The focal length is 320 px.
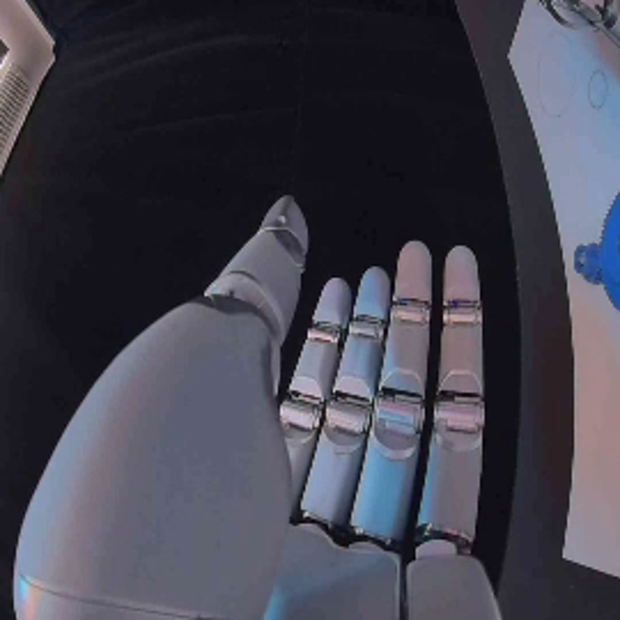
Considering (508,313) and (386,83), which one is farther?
(386,83)

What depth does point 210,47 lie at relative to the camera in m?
0.880

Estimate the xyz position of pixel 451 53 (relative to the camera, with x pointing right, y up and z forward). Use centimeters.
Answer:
(45.5, 60.8, 80.1)

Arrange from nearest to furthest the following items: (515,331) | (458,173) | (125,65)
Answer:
1. (515,331)
2. (458,173)
3. (125,65)

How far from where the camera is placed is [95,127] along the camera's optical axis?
2.792 feet

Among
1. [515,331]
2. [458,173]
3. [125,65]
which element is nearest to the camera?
[515,331]

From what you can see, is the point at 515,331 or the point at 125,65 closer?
the point at 515,331

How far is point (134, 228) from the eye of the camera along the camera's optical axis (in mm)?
717

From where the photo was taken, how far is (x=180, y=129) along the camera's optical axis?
2.592 ft

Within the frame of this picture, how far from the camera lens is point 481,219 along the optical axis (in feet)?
2.139

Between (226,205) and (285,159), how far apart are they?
0.556 ft

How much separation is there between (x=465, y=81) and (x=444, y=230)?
1.402 feet

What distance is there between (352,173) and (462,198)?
10.07 inches

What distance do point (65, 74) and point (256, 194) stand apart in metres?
1.219

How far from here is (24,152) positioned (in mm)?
893

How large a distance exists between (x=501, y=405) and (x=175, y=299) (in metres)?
0.682

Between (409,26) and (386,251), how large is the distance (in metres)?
0.675

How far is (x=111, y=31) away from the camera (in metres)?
1.026

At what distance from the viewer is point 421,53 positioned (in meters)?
0.803

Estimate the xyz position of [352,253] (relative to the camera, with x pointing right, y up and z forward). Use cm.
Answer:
(8.9, 9.3, 65.1)

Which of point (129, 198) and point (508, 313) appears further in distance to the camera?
point (129, 198)

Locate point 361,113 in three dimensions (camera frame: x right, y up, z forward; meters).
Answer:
(0.145, 0.396, 0.748)

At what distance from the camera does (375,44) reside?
820mm
